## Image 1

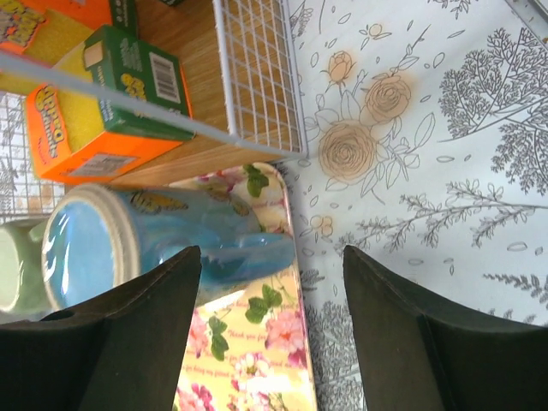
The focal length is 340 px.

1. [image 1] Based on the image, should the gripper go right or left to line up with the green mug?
Left.
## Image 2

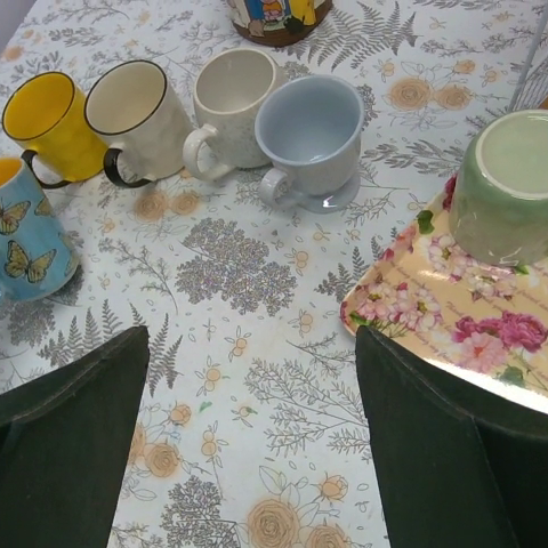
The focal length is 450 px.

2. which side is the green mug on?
Right.
